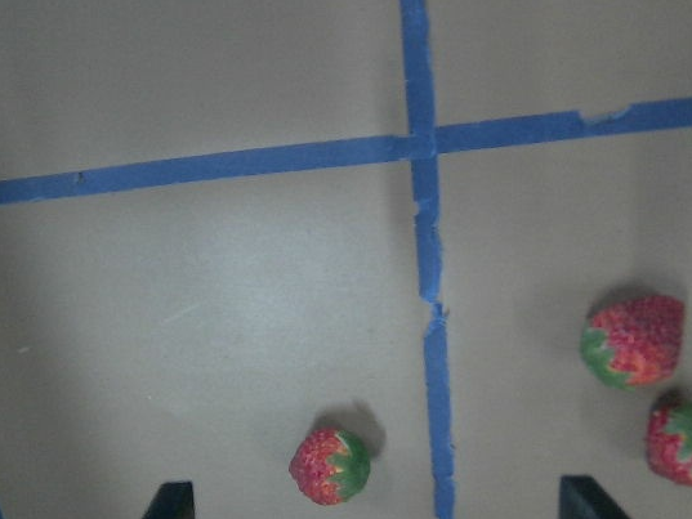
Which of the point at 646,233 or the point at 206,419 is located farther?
the point at 206,419

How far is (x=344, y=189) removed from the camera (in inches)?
8.99

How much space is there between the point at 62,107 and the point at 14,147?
0.093ft

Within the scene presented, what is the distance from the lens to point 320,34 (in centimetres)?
21.1

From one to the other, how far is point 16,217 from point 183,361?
0.09 meters

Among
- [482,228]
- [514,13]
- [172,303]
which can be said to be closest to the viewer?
[514,13]

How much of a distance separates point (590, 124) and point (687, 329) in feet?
0.29

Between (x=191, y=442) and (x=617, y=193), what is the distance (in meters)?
0.21

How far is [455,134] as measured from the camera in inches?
8.55

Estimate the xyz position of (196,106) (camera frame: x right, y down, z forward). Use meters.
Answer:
(-0.056, -0.057, 0.224)

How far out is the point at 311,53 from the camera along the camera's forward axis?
21.4 cm

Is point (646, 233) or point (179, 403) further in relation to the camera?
point (179, 403)

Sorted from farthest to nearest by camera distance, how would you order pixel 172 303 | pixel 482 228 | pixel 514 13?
pixel 172 303 → pixel 482 228 → pixel 514 13

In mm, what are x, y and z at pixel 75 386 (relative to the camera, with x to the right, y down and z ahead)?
(-126, 59, 273)

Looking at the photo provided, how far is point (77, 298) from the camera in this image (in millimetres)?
257

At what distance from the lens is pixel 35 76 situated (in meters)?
0.23

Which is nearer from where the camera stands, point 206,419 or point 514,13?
point 514,13

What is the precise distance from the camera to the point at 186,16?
0.703 feet

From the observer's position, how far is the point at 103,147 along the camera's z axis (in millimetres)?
234

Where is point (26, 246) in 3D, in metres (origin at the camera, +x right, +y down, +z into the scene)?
(-0.137, -0.006, 0.252)

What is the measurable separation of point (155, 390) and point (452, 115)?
175mm

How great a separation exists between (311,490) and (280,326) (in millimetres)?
69

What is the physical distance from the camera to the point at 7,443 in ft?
0.95
